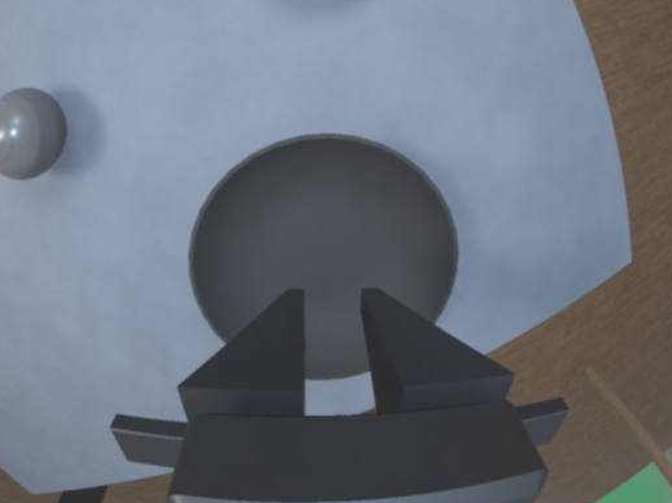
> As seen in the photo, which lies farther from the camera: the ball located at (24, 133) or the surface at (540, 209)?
The more distant is the surface at (540, 209).
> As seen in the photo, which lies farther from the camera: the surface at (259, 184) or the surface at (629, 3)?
The more distant is the surface at (629, 3).
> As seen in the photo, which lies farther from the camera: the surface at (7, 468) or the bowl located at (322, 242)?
The more distant is the surface at (7, 468).
